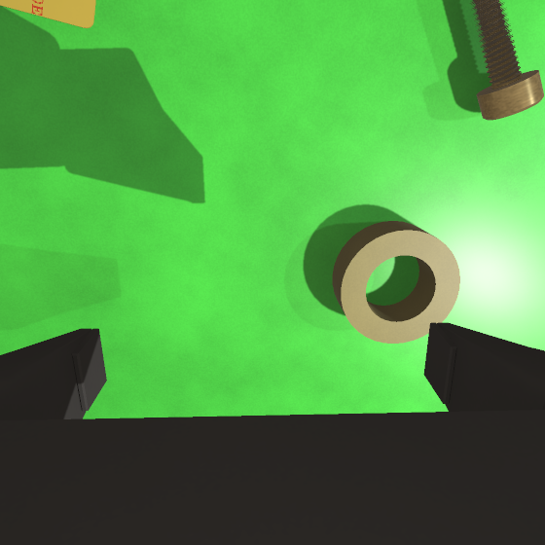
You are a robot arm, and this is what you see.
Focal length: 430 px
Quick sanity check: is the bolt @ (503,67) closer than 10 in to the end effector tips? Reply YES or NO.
YES
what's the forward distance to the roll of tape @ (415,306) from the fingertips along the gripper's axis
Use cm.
~7.7 cm
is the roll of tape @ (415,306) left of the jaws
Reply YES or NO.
NO
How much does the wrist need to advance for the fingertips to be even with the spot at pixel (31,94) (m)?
~0.080 m
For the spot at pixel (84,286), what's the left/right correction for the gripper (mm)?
85 mm to the left
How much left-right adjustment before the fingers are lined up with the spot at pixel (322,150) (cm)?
2.6 cm to the right
